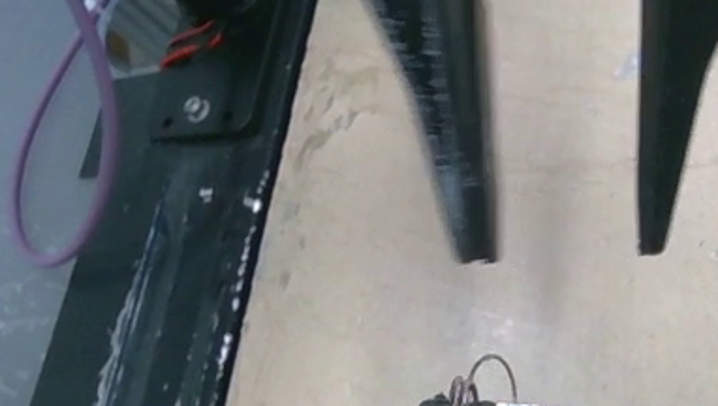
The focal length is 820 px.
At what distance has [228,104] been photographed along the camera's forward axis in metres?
0.450

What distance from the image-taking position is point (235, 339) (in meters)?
0.392

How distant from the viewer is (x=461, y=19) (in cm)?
13.2

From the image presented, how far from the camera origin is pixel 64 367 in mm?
428

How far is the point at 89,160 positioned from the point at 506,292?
0.887 feet

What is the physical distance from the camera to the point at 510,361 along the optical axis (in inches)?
12.63

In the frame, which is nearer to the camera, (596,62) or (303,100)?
(596,62)

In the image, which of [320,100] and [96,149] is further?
[96,149]

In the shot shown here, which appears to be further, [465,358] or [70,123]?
[70,123]

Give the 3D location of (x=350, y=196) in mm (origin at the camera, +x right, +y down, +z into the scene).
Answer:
(-3, -3, 397)

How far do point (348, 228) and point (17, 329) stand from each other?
0.196 meters

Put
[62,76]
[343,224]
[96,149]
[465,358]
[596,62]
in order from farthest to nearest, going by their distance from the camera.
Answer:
1. [62,76]
2. [96,149]
3. [343,224]
4. [596,62]
5. [465,358]

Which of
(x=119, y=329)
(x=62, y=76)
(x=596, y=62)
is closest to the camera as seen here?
(x=596, y=62)

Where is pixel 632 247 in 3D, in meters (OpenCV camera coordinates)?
(0.110, 0.017, 0.316)

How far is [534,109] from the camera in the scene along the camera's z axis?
367 mm

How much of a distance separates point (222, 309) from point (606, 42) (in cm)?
21.9

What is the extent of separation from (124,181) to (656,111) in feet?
1.259

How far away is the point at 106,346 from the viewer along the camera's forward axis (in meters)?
0.422

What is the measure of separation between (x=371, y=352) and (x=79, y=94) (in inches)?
10.71

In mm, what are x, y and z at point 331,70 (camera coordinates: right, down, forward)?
(-13, -69, 440)

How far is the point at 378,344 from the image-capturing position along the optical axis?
354mm

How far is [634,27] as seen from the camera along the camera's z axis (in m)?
0.360

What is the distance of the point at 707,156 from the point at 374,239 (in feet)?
0.496
